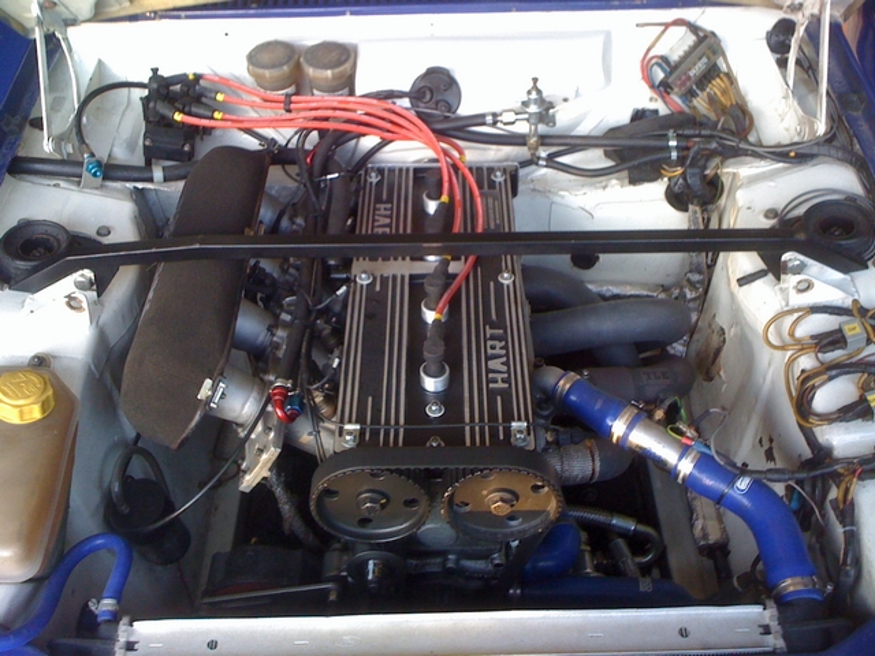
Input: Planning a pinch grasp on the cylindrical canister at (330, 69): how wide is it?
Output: Approx. 8 centimetres
